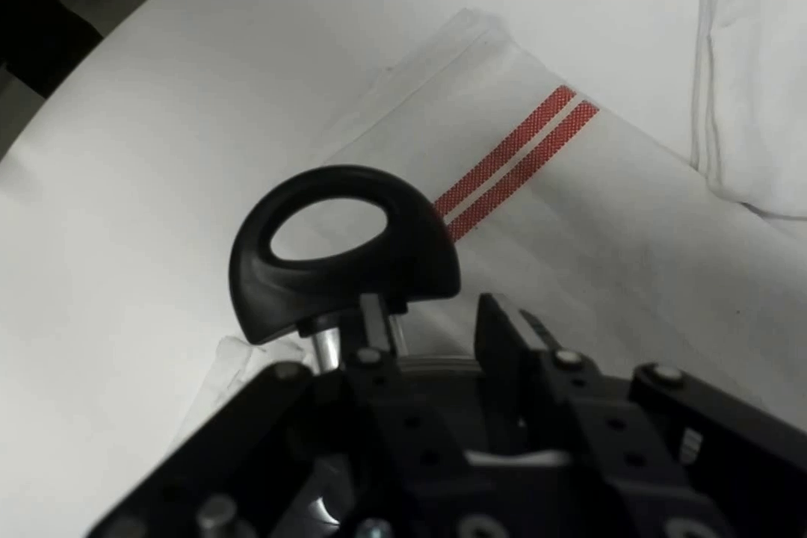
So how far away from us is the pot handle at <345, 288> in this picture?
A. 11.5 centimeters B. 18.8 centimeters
B.
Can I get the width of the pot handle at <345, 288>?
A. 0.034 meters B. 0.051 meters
B.
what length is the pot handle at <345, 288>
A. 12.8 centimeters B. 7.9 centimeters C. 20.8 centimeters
B.
